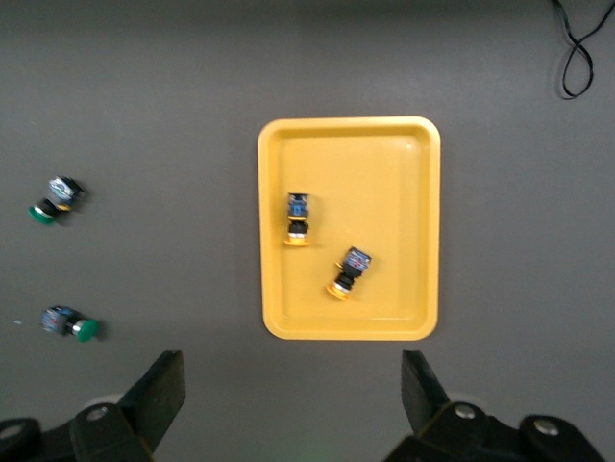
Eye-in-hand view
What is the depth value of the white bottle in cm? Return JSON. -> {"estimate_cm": null}
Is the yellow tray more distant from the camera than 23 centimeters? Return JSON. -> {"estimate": true}
